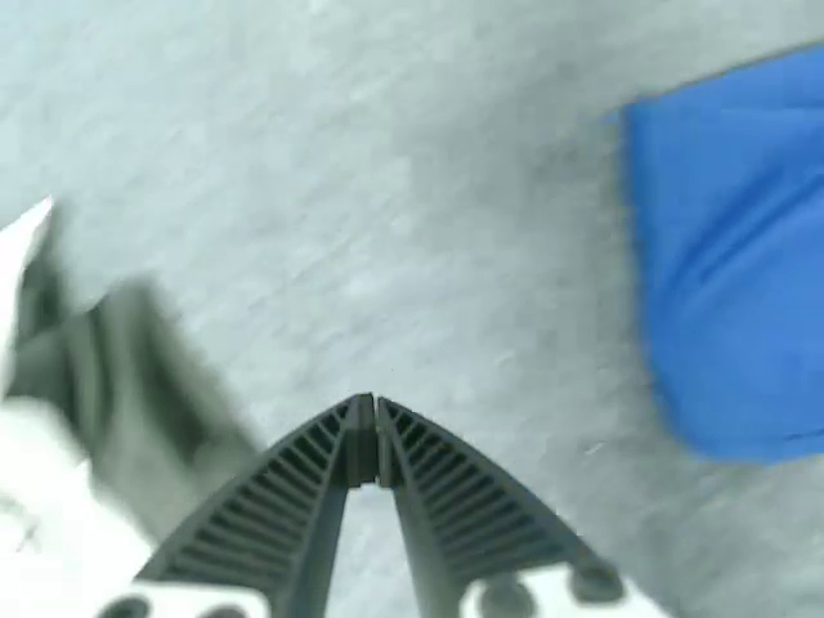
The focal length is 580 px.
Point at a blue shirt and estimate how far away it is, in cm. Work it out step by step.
Position in the image: (733, 295)
Edge pixels: (722, 76), (722, 458)
Size in the image = 458 − 76 = 382 px
Real size ≈ 15.8 cm
Distance = focal length × real size ÷ size in the image = 580 × 15.8 ÷ 382 = 24.0 cm
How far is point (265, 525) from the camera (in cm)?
9.2
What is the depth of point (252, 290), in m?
0.252
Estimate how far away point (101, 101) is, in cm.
24.2
